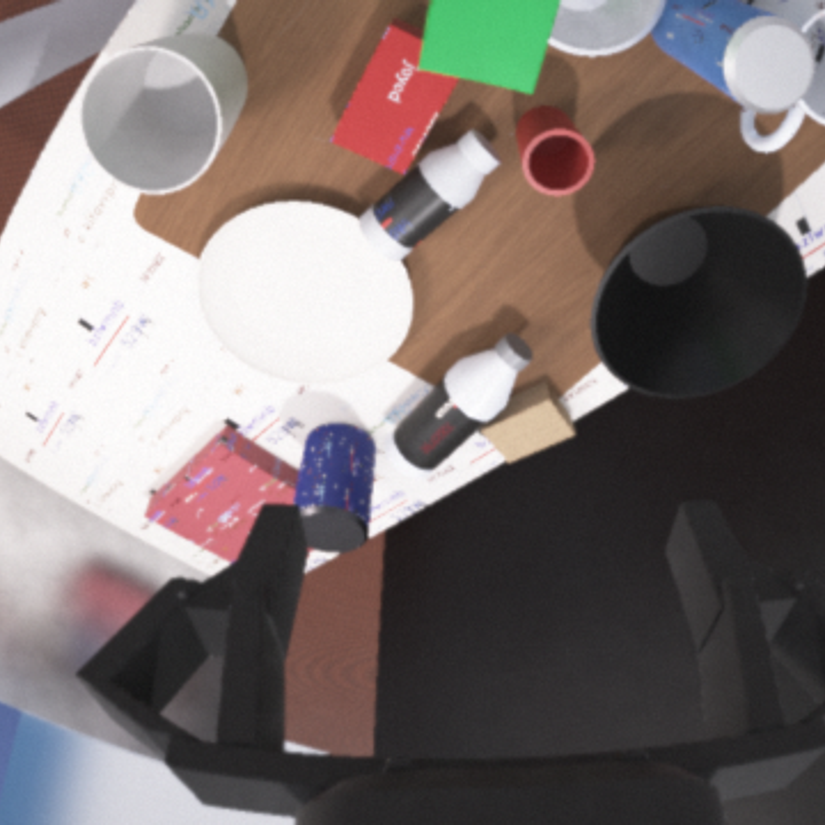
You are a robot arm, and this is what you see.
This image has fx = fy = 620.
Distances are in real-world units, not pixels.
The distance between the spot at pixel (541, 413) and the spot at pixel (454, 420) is 9 centimeters.
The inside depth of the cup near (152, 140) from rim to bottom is 8 centimeters.
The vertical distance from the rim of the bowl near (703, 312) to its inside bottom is 9 centimeters.
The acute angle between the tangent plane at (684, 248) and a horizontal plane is 0°.
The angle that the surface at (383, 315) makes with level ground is 19°.
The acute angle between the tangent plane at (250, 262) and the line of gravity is 88°.
